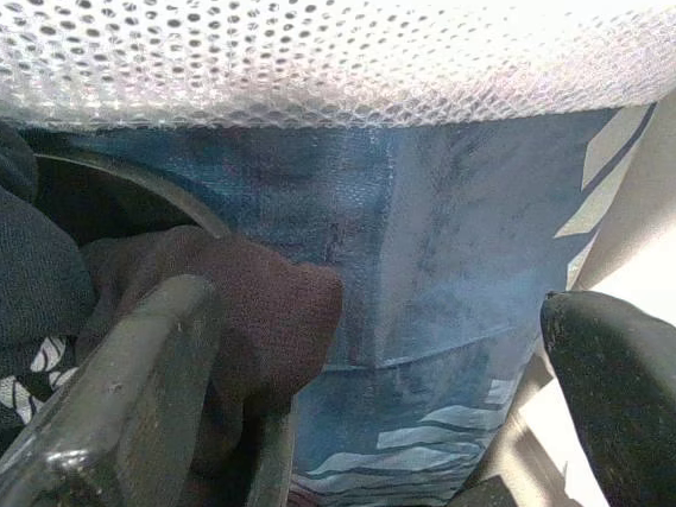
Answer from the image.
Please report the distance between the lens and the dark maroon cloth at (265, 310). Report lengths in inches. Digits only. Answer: 5.3
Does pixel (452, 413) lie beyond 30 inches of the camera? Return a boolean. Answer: False
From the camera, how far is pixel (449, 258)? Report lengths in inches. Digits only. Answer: 13.4
